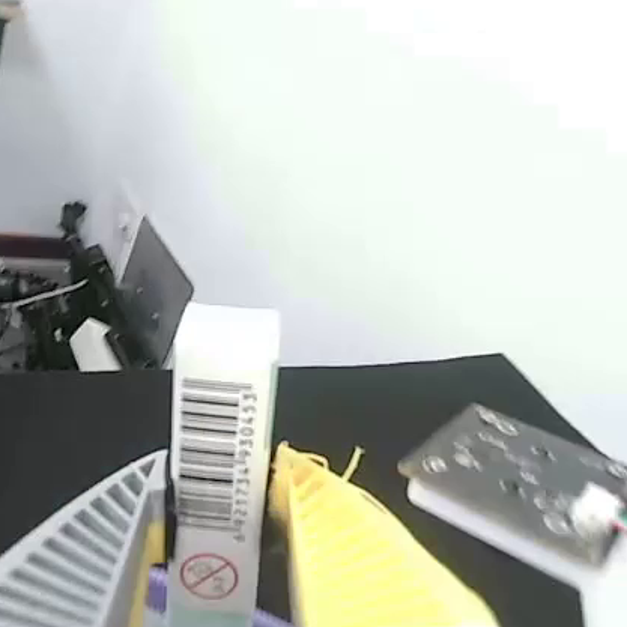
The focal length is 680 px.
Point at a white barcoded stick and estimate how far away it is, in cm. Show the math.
Location: (223, 432)
Edges: (170, 472), (266, 480)
Size in the image = √((266 - 170)² + (480 - 472)²) = 96 px
Actual size ≈ 1.9 cm
Depth = focal length × actual size / size in the image = 680 × 1.9 / 96 = 13.5 cm
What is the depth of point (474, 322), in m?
0.78
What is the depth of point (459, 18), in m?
0.79
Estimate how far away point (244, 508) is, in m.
0.14
